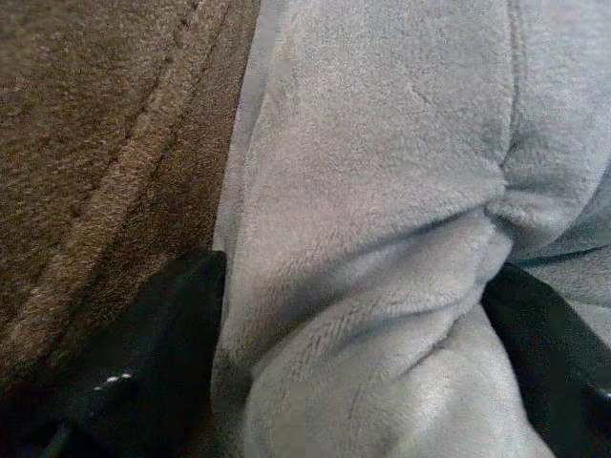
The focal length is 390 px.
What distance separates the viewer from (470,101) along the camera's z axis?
63 mm

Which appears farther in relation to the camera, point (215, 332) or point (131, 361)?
point (215, 332)

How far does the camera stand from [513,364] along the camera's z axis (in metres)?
0.071

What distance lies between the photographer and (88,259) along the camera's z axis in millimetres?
72

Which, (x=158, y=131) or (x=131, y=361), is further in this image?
(x=158, y=131)

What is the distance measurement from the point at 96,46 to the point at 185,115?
0.024m

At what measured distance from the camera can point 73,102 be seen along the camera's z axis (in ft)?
0.215

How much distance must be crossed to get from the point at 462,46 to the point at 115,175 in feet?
0.214

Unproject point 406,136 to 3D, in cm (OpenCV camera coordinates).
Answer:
(1.6, -1.5, 6.5)

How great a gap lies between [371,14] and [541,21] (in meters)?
0.027

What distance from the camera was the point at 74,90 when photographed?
6.6cm

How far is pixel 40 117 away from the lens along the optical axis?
2.44 inches

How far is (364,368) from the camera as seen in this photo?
0.061 meters

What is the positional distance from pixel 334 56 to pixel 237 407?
7.0 cm

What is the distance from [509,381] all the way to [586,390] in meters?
0.010

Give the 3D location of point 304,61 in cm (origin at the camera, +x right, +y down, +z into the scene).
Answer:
(-0.1, -3.4, 7.9)

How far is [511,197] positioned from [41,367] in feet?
0.279

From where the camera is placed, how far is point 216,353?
0.078m

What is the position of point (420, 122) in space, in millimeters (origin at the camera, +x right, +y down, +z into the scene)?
(18, -17, 64)

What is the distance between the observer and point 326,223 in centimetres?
6.6
